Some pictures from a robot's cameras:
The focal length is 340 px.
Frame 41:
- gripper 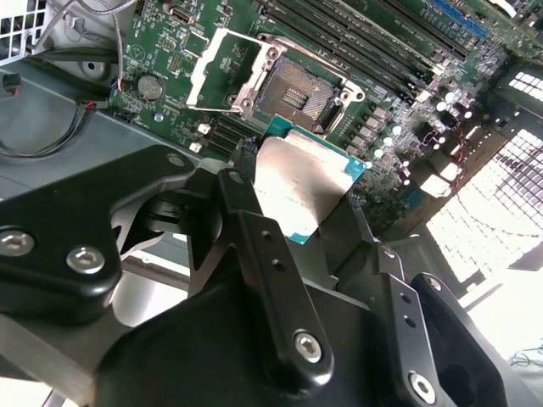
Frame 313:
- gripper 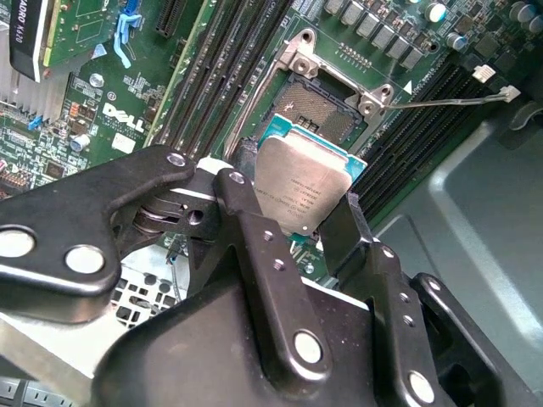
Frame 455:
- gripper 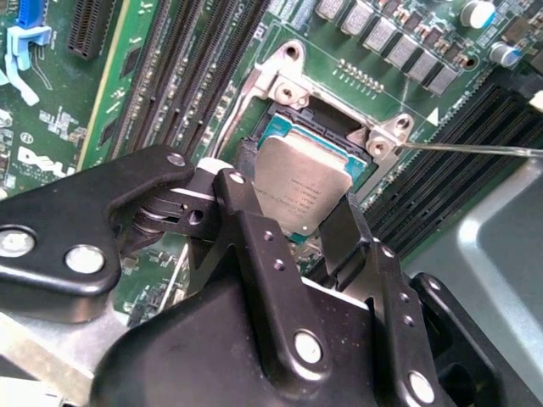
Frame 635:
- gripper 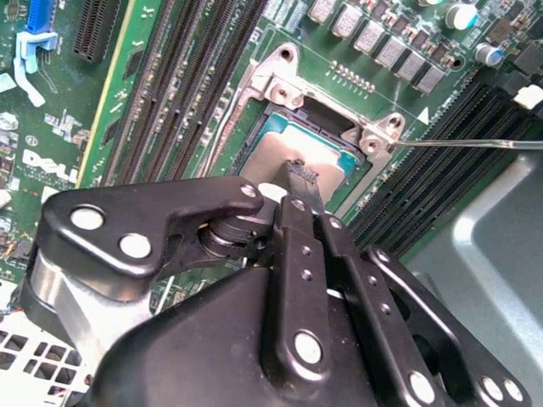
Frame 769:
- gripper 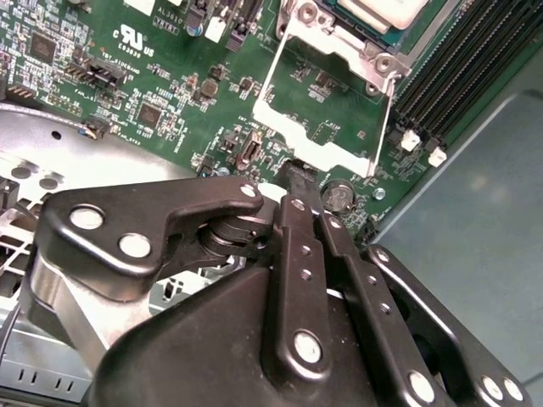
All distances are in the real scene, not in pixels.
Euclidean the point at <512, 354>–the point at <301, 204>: 10 centimeters
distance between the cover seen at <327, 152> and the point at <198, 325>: 10 centimeters
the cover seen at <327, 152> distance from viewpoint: 14 centimeters
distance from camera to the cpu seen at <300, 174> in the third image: 14 centimeters
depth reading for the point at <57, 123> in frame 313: 21 centimeters
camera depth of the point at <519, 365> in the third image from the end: 13 centimeters
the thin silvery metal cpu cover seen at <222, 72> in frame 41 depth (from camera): 28 centimeters
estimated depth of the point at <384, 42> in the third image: 12 centimeters
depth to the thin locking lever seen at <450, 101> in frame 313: 18 centimeters
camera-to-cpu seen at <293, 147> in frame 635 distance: 15 centimeters
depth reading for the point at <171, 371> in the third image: 5 centimeters
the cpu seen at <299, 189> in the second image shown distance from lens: 15 centimeters
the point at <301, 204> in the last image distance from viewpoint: 13 centimeters
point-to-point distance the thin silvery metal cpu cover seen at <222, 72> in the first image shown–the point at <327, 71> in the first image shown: 9 centimeters
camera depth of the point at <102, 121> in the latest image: 19 centimeters
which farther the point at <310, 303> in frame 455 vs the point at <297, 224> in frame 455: the point at <297, 224> in frame 455
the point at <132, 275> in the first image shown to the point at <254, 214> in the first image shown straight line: 35 centimeters
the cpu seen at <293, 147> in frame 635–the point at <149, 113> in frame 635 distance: 6 centimeters
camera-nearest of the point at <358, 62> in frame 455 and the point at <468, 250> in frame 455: the point at <358, 62> in frame 455
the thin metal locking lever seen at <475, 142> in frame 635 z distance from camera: 11 centimeters
